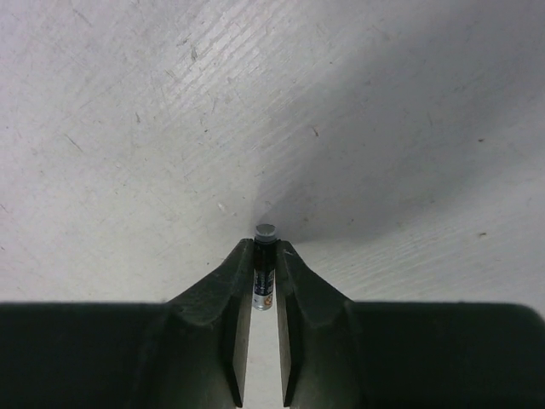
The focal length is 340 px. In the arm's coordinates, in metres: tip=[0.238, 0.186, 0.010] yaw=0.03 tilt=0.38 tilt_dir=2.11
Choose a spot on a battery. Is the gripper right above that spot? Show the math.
Battery: pixel (266, 239)
Spot straight below the gripper: (264, 245)
Offset right in the image ~ 0.001 m
Offset up in the image ~ 0.003 m
Image right, in the arm's axes = (cos(yaw), sin(yaw)) = (cos(0.03), sin(0.03)) = (1.000, 0.030)
Image up, in the arm's axes = (-sin(yaw), cos(yaw)) = (-0.030, 1.000)
Move = offset right * image right + offset up * image up = 0.001 * (1.000, 0.030) + 0.003 * (-0.030, 1.000) = (0.001, 0.003) m
Target = tip + move = (0.238, 0.186) + (0.001, 0.003) = (0.239, 0.189) m
Distance to move = sqrt(0.001**2 + 0.003**2) = 0.003 m
Lined up (within 0.02 m)? 0.003 < 0.02, so yes
